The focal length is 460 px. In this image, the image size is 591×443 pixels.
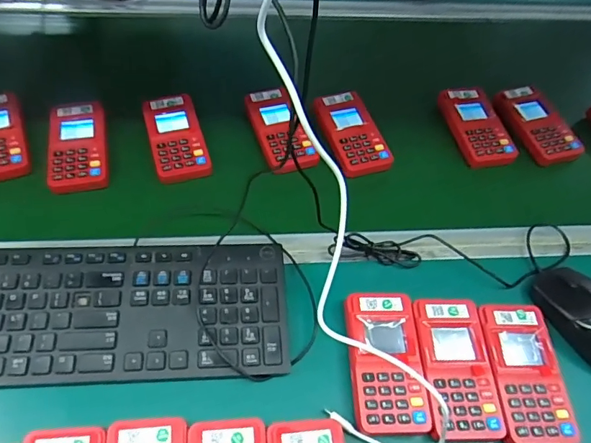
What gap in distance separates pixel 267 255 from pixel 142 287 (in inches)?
4.75

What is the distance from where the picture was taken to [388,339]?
411 millimetres

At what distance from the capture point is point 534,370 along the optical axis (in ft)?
1.33

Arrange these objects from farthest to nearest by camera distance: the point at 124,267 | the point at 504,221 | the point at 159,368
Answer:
the point at 504,221, the point at 124,267, the point at 159,368

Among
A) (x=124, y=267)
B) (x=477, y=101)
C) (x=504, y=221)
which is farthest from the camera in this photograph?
(x=504, y=221)

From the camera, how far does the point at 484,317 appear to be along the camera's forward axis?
1.414ft

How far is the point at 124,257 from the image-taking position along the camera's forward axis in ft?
1.40

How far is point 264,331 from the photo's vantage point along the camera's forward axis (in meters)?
0.41

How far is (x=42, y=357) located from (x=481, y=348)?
0.38 meters

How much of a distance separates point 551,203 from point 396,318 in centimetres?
38.6

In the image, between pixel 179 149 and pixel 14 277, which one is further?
pixel 179 149

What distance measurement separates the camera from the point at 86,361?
0.38 meters

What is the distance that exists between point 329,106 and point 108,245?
31.5 centimetres

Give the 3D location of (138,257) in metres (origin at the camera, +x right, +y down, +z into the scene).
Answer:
(-0.150, 0.035, 0.429)

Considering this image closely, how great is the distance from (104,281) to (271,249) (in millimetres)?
160

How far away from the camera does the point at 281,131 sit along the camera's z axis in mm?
546

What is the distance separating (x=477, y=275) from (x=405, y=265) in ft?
0.23

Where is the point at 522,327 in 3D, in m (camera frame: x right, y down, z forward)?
(0.209, 0.098, 0.431)

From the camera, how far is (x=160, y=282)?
420mm

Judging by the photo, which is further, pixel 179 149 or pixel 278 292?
pixel 179 149

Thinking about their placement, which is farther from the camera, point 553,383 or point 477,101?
point 477,101

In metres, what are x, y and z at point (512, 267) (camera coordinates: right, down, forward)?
(0.234, 0.050, 0.505)

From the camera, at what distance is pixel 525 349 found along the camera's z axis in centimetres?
42.8
